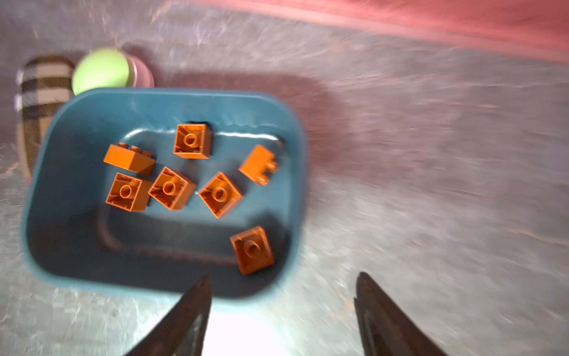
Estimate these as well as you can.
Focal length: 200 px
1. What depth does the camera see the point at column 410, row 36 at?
0.247 meters
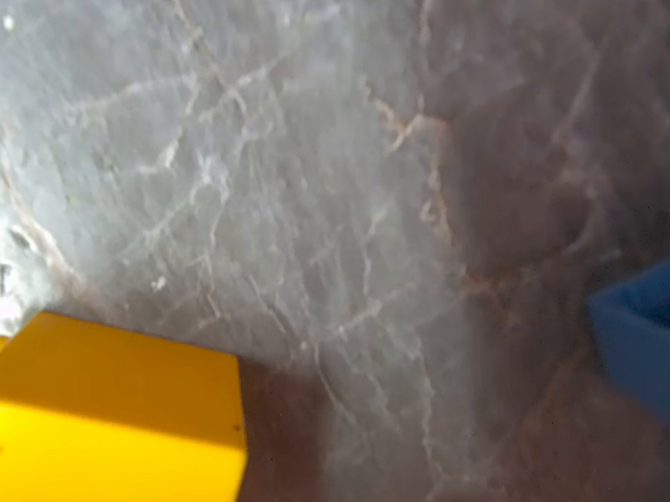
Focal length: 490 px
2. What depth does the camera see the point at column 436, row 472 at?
0.108 meters
